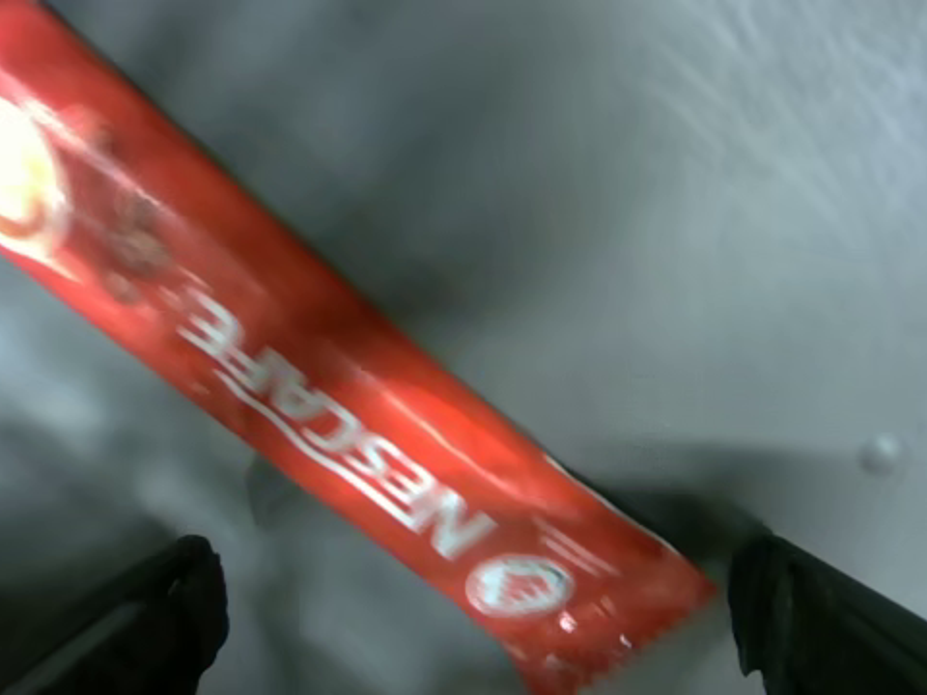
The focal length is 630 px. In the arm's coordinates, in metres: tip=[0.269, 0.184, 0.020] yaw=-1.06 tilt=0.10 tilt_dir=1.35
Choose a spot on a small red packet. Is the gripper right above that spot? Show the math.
Small red packet: pixel (10, 124)
Where the gripper would land: (479, 570)
Offset right in the picture: about -0.057 m
Offset up in the picture: about 0.063 m
Picture right, in the arm's axes = (cos(yaw), sin(yaw)) = (cos(-1.06), sin(-1.06)) = (0.489, -0.872)
Picture up, in the arm's axes = (-sin(yaw), cos(yaw)) = (0.872, 0.489)
Move = offset right * picture right + offset up * picture up = -0.057 * (0.489, -0.872) + 0.063 * (0.872, 0.489) = (0.027, 0.081) m
Target = tip + move = (0.269, 0.184) + (0.027, 0.081) = (0.296, 0.265) m
Length of the move = sqrt(0.027^2 + 0.081^2) = 0.085 m
Lined up (within 0.02 m)? 0.085 >= 0.02, so no
